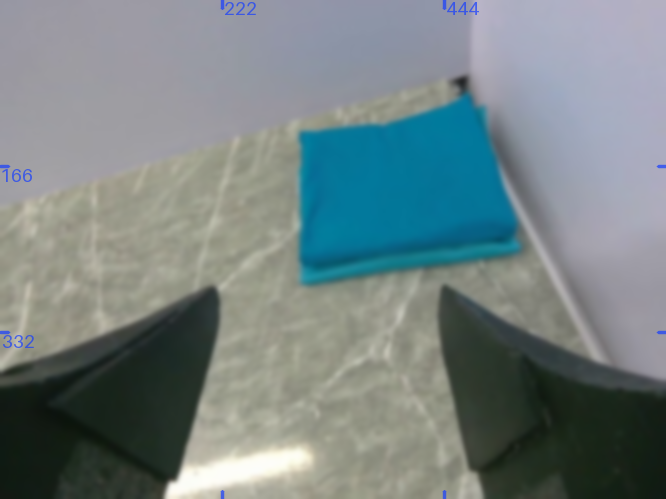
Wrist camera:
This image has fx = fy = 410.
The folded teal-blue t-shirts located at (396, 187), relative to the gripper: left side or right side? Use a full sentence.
To grasp the folded teal-blue t-shirts located at (396, 187), the jaws have to slide right.
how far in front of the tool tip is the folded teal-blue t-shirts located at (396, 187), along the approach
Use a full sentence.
To be level with the folded teal-blue t-shirts located at (396, 187), the gripper must still advance 27.0 centimetres.
